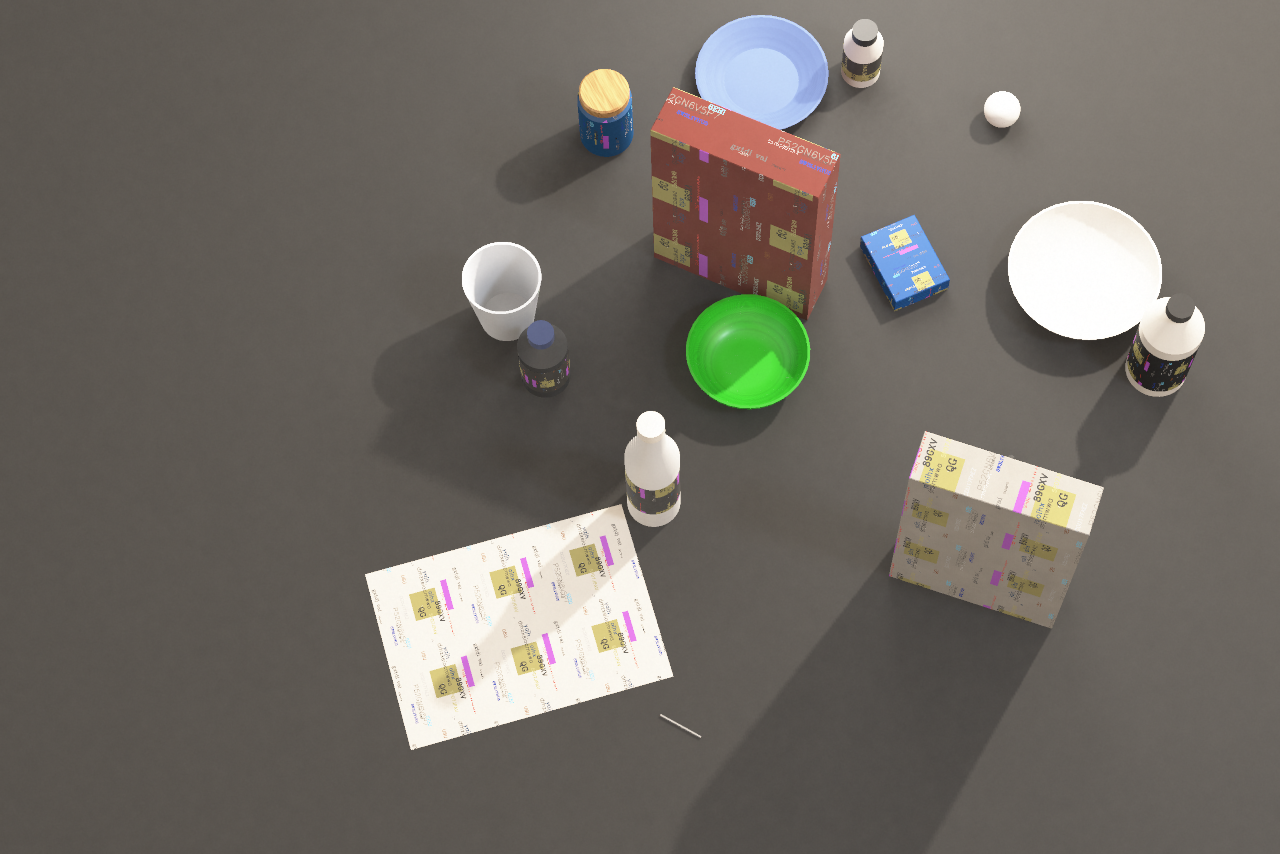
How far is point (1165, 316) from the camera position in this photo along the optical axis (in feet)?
9.677

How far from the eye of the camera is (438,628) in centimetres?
298.9

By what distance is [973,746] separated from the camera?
9.606 feet

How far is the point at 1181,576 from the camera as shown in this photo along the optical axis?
299.7 cm

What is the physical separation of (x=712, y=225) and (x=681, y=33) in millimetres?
363

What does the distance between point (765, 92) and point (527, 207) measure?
31.9 centimetres

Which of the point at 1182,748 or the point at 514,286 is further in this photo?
the point at 514,286

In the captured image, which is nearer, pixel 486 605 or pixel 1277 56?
pixel 486 605

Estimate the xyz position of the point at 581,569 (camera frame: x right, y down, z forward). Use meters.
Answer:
(-0.065, 0.159, 3.012)

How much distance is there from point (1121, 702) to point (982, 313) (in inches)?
19.04

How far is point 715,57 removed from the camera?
10.630ft

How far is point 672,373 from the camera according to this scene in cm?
310.0

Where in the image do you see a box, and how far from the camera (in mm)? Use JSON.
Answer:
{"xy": [742, 202], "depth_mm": 2923}

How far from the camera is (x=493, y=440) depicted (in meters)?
3.073

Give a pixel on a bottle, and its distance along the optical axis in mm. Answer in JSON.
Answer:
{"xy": [544, 359], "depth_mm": 3008}

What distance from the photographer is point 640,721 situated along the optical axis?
294.5cm

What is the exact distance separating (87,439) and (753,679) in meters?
0.808

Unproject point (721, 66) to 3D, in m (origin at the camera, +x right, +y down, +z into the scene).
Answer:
(0.098, -0.432, 3.242)
